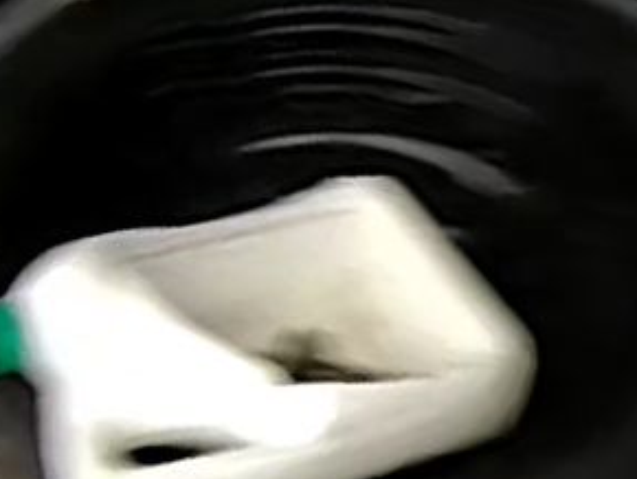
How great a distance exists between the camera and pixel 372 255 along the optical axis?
108.3 centimetres

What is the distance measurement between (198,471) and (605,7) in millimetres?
638

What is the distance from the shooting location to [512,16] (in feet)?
4.477

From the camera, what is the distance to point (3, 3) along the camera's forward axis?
4.591 ft

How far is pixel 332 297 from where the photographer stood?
1.083m

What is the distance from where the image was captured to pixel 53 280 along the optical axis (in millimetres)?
958

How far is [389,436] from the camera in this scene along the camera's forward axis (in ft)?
3.111

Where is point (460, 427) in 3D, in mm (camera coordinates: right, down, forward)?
(90, 119, 978)

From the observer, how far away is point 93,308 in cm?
93.5

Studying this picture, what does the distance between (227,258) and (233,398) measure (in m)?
0.143

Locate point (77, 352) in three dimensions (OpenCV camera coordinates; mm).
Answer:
(-146, 69, 932)

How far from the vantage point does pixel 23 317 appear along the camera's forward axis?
0.963 m

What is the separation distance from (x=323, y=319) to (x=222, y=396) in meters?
0.173

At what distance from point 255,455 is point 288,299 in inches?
6.77

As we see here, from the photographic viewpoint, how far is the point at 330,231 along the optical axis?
3.513 feet

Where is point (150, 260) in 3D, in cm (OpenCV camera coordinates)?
(-11.0, 1.4, 100.7)

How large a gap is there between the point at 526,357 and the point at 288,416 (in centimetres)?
16.9

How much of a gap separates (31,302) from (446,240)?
0.306 m
